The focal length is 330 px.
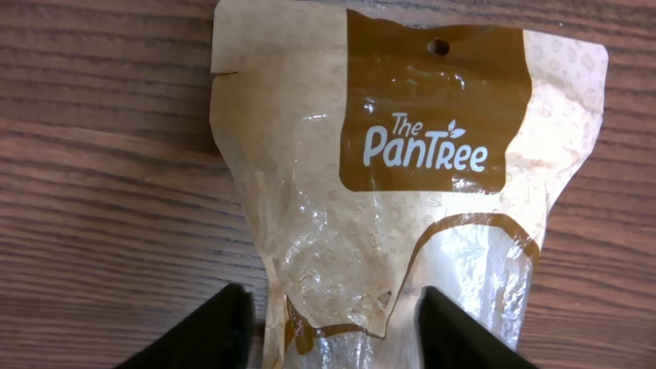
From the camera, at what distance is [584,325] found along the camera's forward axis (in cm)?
18.3

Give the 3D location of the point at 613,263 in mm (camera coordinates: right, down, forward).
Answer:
(149, 41, 172)

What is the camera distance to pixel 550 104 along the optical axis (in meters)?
0.123

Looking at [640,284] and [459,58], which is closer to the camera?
[459,58]

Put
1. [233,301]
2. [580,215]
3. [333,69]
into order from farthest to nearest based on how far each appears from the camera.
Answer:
[580,215] > [333,69] > [233,301]

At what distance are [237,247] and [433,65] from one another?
4.05 inches

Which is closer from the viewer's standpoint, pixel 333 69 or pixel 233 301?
pixel 233 301

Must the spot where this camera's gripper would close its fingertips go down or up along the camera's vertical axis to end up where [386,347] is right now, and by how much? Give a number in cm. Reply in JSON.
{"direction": "down", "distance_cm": 2.8}

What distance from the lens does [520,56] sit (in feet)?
0.399

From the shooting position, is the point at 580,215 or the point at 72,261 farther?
the point at 580,215

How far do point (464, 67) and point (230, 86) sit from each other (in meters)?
0.080

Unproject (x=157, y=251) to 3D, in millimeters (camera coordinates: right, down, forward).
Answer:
(-70, 27, 135)

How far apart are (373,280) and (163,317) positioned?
0.310ft

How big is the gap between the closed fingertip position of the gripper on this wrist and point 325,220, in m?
0.028

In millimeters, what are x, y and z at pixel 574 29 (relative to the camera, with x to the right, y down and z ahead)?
(98, -62, 131)

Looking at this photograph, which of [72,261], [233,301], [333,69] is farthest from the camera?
[72,261]

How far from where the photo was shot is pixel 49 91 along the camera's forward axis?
0.367 ft

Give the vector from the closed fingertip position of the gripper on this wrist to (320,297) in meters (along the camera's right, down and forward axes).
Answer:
(-0.002, 0.007, 0.024)

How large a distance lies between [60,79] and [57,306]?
0.092 metres

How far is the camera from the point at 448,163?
12.0 centimetres

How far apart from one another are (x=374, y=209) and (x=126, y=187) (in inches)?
3.67

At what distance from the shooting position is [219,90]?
11.2 cm

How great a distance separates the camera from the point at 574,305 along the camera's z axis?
178 mm

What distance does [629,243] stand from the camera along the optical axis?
0.170 metres

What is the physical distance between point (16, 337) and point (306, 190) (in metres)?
0.140

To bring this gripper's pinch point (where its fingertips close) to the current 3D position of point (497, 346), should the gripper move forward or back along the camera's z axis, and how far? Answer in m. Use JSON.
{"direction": "back", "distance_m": 0.034}

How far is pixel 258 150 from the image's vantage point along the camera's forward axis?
0.106 metres
